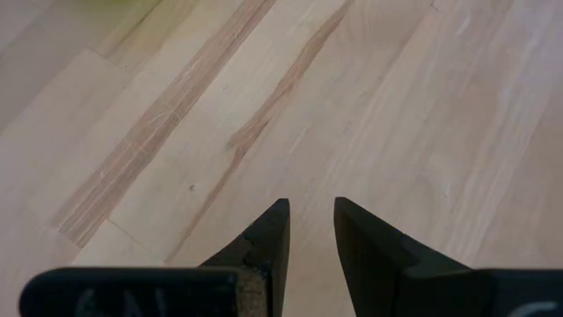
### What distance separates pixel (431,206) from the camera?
Looks like 161 millimeters.

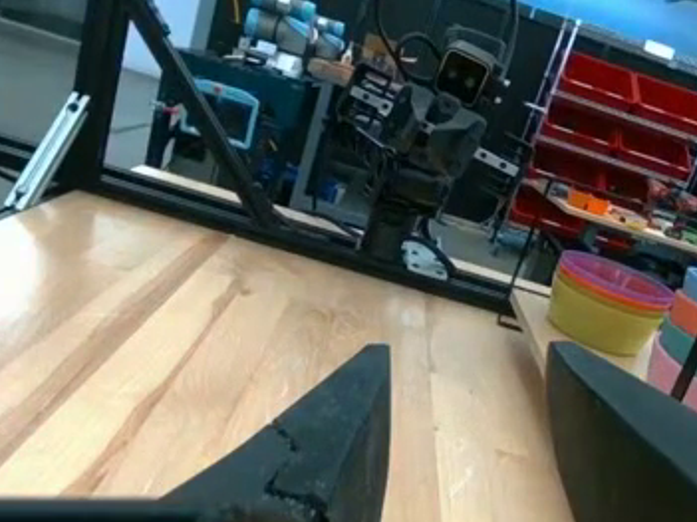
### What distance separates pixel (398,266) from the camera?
Looks like 762 millimeters.

